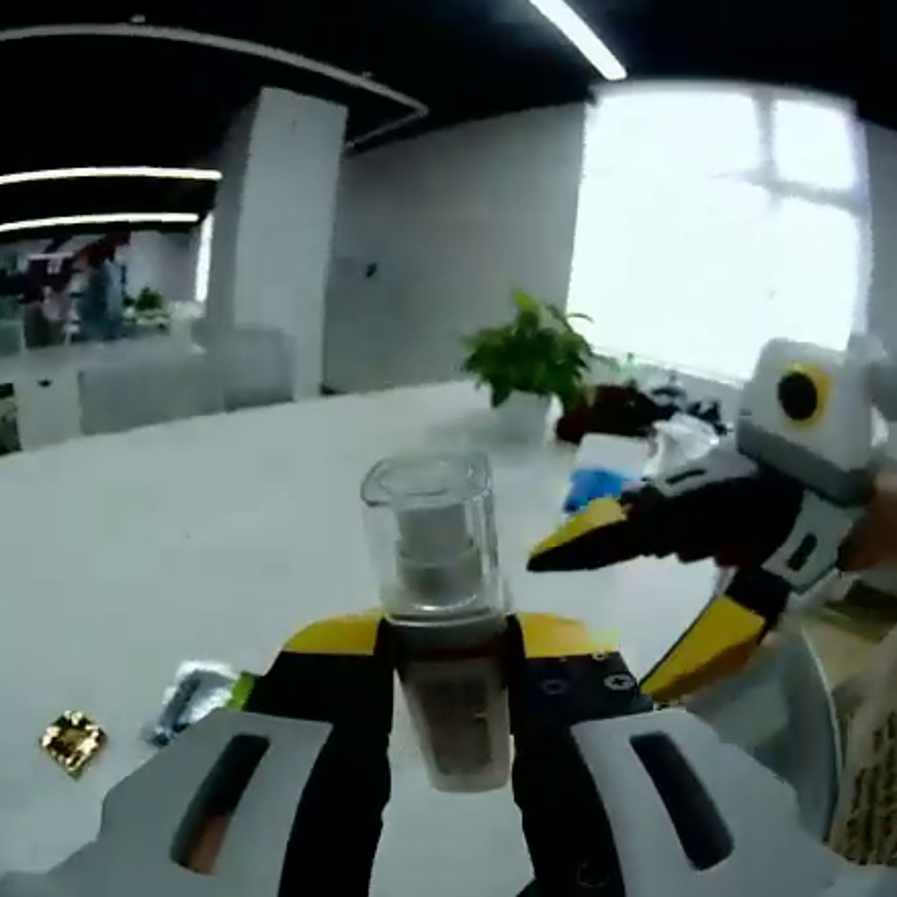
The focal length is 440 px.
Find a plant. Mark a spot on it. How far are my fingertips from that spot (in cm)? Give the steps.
Where the fingertips would meet: pixel (426, 596), depth ≈ 12.4 cm
Plant: pixel (535, 353), depth ≈ 103.0 cm
Ahead = object depth − fingertip depth = 103.0 − 12.4 = 90.6 cm
Right of the fingertips ≈ 24.8 cm
Down from the fingertips ≈ -23.3 cm
Total distance = √(ahead² + right² + down²) = √(90.6² + 24.8² + (-23.3)²) = 96.8 cm
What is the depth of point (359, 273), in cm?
326.2
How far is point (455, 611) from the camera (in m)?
0.089
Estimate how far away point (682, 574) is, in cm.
55.1
